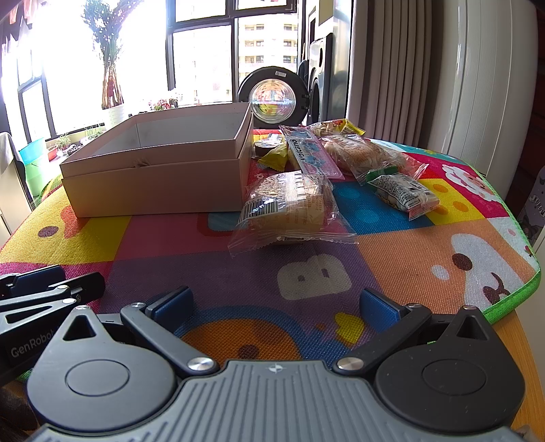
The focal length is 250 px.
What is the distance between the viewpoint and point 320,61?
1.11 metres

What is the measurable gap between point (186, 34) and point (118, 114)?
108.2 cm

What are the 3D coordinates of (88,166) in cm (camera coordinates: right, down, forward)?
(-18.1, -5.9, 19.2)

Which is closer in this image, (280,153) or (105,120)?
(280,153)

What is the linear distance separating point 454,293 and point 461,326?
0.12 metres

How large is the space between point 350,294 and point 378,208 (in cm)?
11.8

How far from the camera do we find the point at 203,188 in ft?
0.69

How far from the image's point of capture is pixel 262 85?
158.9 centimetres

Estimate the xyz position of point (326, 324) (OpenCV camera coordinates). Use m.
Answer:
(0.031, 0.058, 0.142)

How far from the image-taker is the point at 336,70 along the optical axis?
0.93 m

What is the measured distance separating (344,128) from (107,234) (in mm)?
319

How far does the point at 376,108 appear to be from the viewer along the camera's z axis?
73.0cm

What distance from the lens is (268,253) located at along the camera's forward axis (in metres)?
0.19

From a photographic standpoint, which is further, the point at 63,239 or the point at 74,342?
the point at 63,239

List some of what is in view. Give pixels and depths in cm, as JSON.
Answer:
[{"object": "wrapped bread packet", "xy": [290, 207], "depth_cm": 17.2}, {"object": "small green-edged packet", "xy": [402, 191], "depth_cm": 23.1}, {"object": "colourful play mat", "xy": [391, 251], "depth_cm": 19.3}, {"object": "pink Volcano packet", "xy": [306, 155], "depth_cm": 27.5}, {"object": "open cardboard box", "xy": [159, 169], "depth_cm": 19.6}]

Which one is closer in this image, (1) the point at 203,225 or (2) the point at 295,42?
(1) the point at 203,225

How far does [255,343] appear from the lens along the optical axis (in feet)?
0.43

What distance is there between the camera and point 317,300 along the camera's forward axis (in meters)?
0.16
